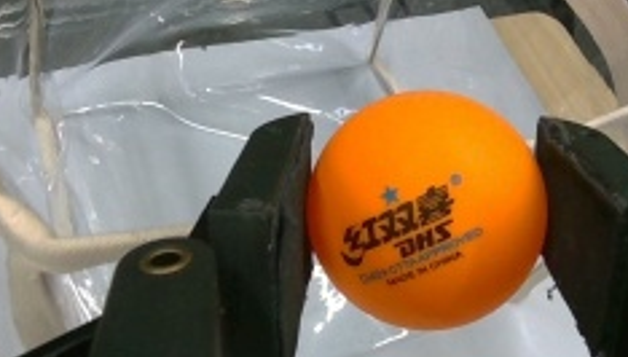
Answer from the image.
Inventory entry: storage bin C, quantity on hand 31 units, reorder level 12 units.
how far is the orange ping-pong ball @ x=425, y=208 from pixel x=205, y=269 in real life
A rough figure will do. 3 centimeters.
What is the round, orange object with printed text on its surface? A ping-pong ball
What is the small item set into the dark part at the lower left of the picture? It is a brass-coloured metal ring, resembling a rivet or eyelet.
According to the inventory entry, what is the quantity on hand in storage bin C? The quantity on hand in storage bin C is 31 units.
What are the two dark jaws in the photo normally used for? Gripping and holding objects
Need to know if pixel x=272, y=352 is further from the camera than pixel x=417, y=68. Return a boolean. False
